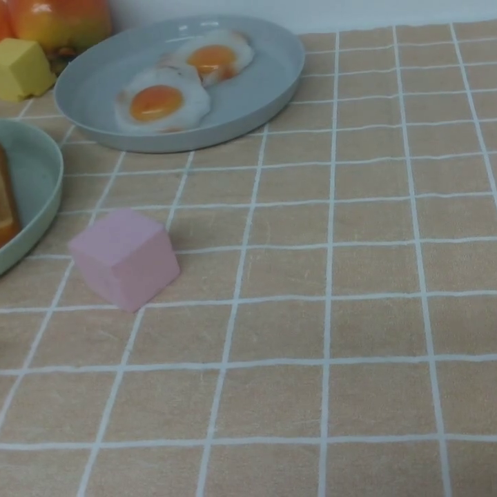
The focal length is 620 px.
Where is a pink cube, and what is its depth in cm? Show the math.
Location: (122, 249)
Edges: (99, 220), (154, 295)
Size in pixels = sqrt((154 - 99)^2 + (295 - 220)^2) = 93 px
Actual size ≈ 4.7 cm
Depth = focal length * actual size / size in pixels = 620 * 4.7 / 93 = 31.3 cm
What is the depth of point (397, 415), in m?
0.26
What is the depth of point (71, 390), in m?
0.29
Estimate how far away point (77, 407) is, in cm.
28.2
